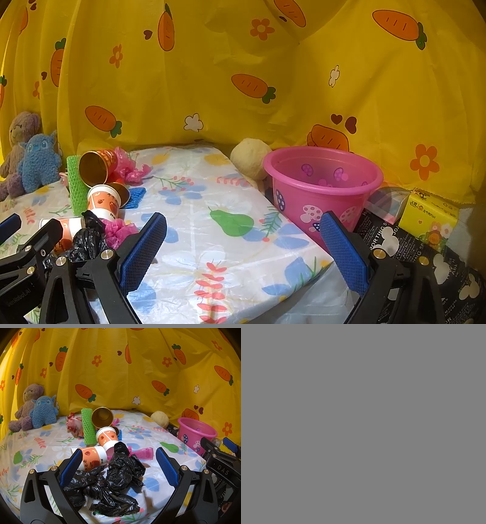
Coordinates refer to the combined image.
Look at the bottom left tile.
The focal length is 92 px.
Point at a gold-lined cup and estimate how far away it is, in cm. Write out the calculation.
Position in the image: (102, 417)
Edge pixels: (91, 419), (112, 414)
Apparent size = √((112 - 91)² + (419 - 414)²) = 22 px
True size ≈ 7.3 cm
Distance = focal length × true size / apparent size = 92 × 7.3 / 22 = 30.5 cm
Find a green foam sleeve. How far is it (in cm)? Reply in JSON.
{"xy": [88, 427], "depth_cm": 28.4}
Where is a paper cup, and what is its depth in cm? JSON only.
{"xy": [92, 459], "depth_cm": 19.1}
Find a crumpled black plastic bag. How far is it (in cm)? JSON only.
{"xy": [111, 483], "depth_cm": 13.0}
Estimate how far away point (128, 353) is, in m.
0.410
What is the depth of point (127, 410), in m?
0.669
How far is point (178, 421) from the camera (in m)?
0.364
